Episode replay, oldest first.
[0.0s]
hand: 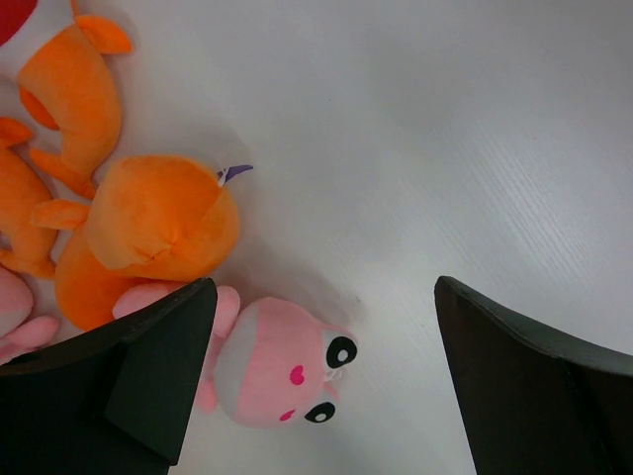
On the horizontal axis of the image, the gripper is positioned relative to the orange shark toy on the right.
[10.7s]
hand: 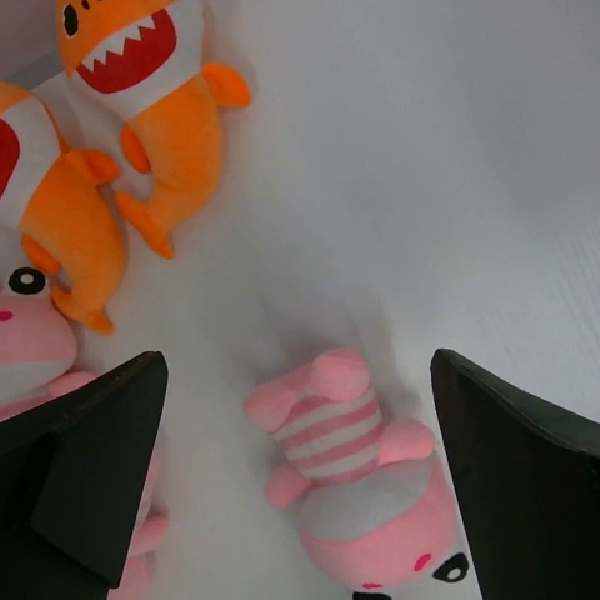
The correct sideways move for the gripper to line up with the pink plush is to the right.
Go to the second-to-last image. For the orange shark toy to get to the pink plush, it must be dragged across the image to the right.
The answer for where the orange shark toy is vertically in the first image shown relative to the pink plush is up.
